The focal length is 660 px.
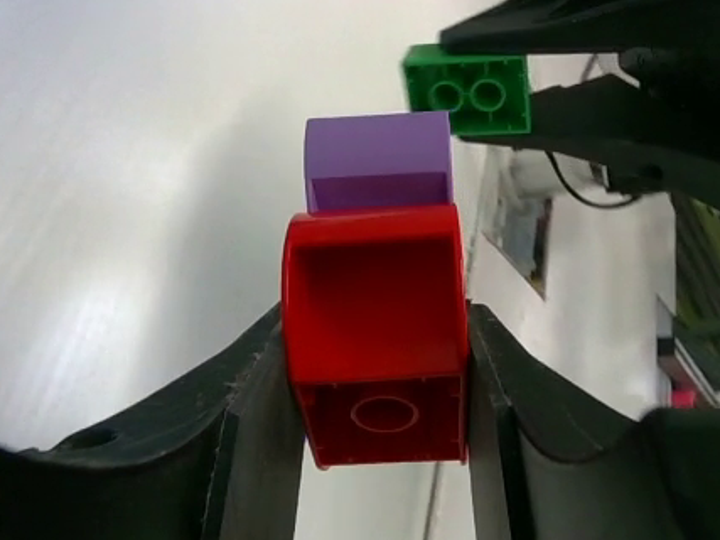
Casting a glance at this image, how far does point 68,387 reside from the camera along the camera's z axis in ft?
0.879

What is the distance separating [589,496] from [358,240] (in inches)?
3.16

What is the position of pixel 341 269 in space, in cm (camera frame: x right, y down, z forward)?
(-0.3, 0.0, 12.4)

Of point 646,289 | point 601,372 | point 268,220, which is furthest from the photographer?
point 646,289

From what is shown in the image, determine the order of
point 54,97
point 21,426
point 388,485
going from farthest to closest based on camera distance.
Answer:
1. point 388,485
2. point 54,97
3. point 21,426

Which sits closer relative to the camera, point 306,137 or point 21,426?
point 306,137

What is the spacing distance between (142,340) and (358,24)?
0.265m

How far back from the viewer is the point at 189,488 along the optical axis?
0.225 feet

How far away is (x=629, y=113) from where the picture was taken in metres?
0.242

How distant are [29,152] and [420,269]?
204 millimetres

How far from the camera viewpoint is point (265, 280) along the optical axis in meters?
0.354

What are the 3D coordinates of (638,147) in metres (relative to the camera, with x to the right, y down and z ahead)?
(0.100, -0.044, 0.227)

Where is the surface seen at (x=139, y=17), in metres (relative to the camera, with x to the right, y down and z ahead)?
(-0.102, -0.118, 0.310)

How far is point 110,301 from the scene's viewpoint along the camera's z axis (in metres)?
0.285

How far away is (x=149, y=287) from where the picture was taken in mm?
300

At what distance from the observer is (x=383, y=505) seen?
0.411 metres

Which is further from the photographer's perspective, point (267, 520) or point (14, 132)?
point (14, 132)

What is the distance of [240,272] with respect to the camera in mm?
342

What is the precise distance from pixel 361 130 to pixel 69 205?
177mm

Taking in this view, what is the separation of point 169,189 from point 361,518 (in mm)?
219

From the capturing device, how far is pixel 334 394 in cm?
12.9

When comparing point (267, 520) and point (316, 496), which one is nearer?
point (267, 520)

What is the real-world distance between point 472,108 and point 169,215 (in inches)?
5.89
